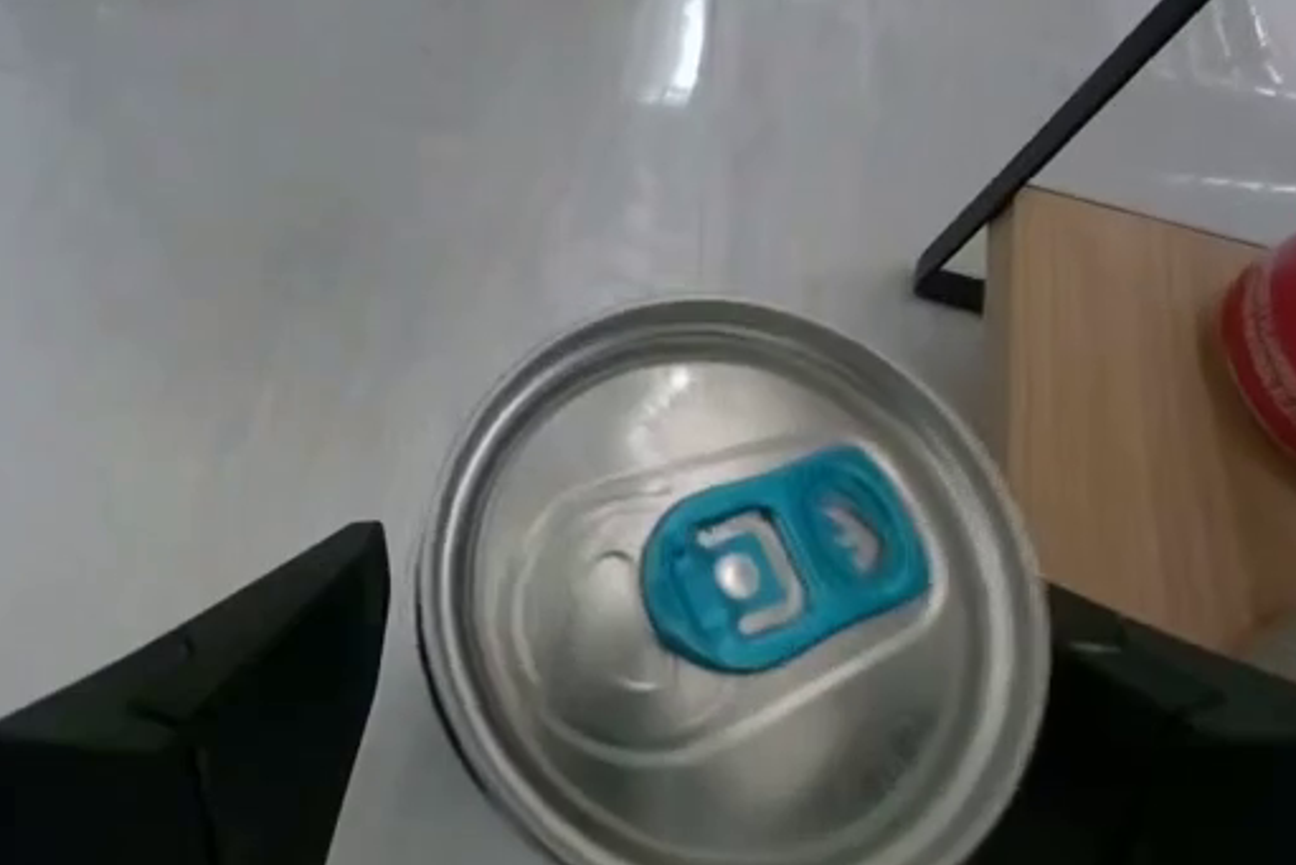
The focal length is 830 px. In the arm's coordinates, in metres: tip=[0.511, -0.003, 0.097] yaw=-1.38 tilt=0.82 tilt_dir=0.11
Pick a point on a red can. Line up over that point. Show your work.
Red can: at (1289, 300)
Going straight down, the gripper lands at: (618, 574)
Error right in the picture ≈ 0.146 m
Error up in the picture ≈ 0.067 m
Picture right, in the arm's axes = (cos(yaw), sin(yaw)) = (cos(-1.38), sin(-1.38)) = (0.190, -0.982)
Picture up, in the arm's axes = (-sin(yaw), cos(yaw)) = (0.982, 0.190)
Move = error right × picture right + error up × picture up = 0.146 × (0.190, -0.982) + 0.067 × (0.982, 0.190) = (0.094, -0.131) m
Target = tip + move = (0.511, -0.003) + (0.094, -0.131) = (0.605, -0.134) m
Distance to move = √(0.094² + (-0.131)²) = 0.161 m
Lined up already (within 0.02 m)? 0.161 ≥ 0.02, so no
